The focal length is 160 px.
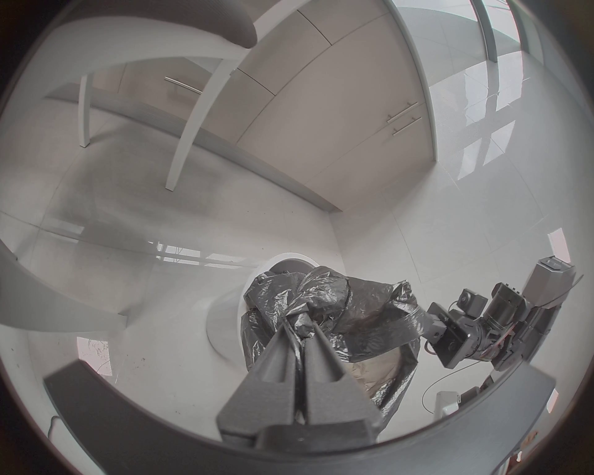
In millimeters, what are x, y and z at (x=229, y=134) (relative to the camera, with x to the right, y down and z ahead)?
(-232, -357, 471)

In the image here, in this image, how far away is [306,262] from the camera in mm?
321

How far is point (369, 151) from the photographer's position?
2.080 feet

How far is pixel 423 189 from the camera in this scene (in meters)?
0.73

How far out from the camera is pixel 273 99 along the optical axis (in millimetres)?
393

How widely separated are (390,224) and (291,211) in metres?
0.57

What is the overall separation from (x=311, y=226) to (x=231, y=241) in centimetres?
50.5

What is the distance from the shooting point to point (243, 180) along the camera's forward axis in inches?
25.23

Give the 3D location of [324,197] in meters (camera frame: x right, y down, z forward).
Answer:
(0.160, -0.234, 0.901)

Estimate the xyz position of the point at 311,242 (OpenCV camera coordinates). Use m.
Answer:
(0.075, 0.021, 0.827)

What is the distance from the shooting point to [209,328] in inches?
11.86

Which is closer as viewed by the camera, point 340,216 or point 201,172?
point 201,172

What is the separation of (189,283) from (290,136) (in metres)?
0.57

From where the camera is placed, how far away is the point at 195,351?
27.4 centimetres

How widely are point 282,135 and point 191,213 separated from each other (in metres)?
0.41

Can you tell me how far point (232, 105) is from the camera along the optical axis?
38.4 cm

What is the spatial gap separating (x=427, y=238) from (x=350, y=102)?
0.72 meters

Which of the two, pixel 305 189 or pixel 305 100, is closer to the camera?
pixel 305 100

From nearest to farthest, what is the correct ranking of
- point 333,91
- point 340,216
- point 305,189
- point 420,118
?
point 333,91 < point 420,118 < point 305,189 < point 340,216

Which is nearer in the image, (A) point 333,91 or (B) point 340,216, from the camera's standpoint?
(A) point 333,91

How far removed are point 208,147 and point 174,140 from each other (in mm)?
138

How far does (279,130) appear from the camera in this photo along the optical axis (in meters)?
0.50

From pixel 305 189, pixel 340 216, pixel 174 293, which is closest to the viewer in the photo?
pixel 174 293
